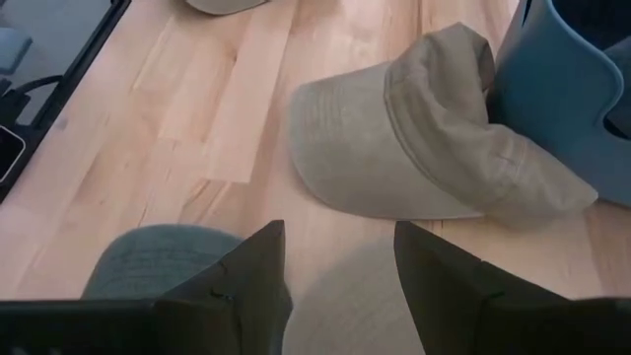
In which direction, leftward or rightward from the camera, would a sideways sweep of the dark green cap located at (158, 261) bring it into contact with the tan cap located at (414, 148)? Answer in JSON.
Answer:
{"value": "rightward"}
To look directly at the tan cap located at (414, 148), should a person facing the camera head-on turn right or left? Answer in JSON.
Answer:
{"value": "left"}
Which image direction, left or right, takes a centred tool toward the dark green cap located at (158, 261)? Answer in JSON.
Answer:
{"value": "left"}
